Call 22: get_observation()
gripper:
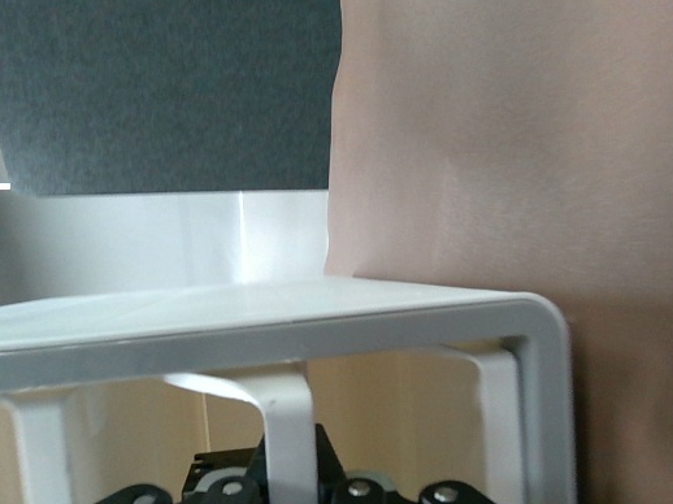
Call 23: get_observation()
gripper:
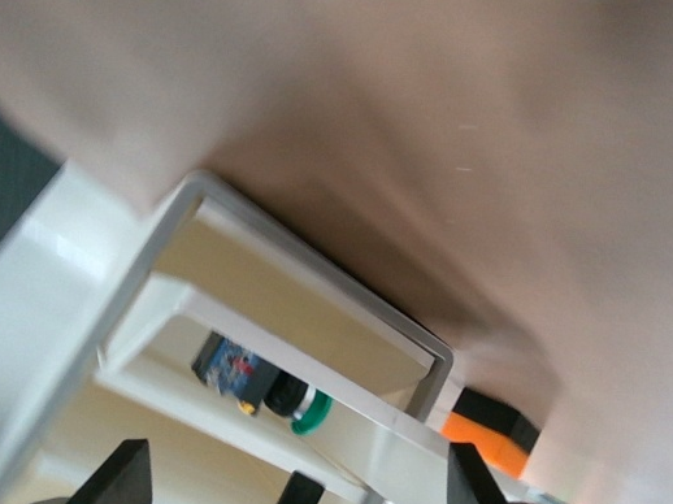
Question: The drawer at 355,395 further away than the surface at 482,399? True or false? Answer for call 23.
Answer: false

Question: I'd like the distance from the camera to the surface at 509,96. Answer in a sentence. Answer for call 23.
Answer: In camera coordinates, the surface at 509,96 has a depth of 148 millimetres.

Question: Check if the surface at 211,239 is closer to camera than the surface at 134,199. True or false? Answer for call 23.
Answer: true

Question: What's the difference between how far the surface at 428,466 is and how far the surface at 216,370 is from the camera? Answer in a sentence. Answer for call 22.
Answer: The range offset of the surface at 428,466 beyond the surface at 216,370 is 76 millimetres.

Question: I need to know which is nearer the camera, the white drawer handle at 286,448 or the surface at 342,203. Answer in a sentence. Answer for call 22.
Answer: Between the white drawer handle at 286,448 and the surface at 342,203, the one more in the foreground is the white drawer handle at 286,448.

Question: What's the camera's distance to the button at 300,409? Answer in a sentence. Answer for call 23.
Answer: The estimated depth of the button at 300,409 from the camera is 368 millimetres.

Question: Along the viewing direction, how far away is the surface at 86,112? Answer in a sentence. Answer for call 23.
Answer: The surface at 86,112 sits 416 millimetres from the camera.

